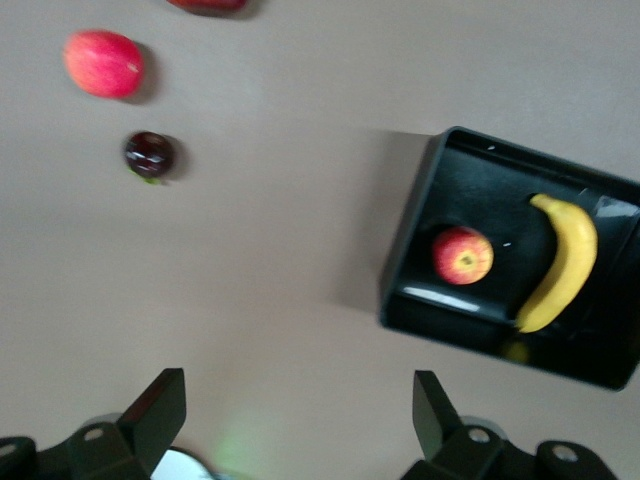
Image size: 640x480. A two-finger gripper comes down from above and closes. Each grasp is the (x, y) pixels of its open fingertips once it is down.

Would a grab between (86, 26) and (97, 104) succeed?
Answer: Yes

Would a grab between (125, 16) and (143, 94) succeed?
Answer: No

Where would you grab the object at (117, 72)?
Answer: [[104, 105], [111, 23]]

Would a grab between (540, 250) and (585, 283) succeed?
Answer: Yes

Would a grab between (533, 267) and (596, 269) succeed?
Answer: Yes

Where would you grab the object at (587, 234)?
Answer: [[528, 274], [595, 271]]

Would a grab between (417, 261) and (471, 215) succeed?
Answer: No

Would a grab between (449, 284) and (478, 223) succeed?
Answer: Yes

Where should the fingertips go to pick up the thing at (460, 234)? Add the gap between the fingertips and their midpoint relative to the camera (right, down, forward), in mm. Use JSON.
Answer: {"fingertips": [[430, 275], [484, 229]], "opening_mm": 89, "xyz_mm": [172, 11, 497]}

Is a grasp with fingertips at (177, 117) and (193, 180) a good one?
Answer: No

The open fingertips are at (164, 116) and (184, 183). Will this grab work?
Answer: No

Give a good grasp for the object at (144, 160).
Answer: [[147, 122], [163, 187]]

